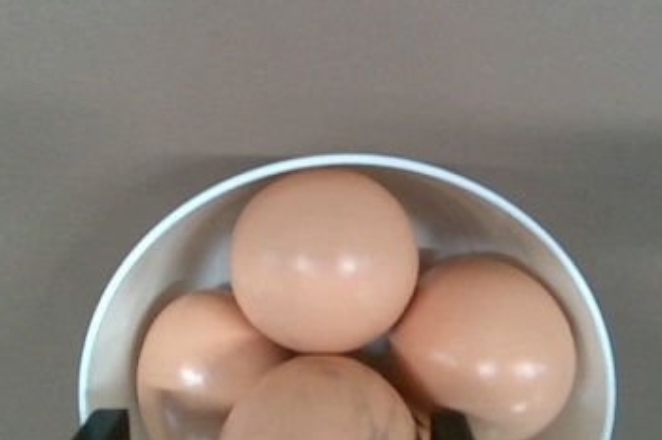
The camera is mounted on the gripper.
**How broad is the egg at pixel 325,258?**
4.0 cm

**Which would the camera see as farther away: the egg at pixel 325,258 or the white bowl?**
the white bowl

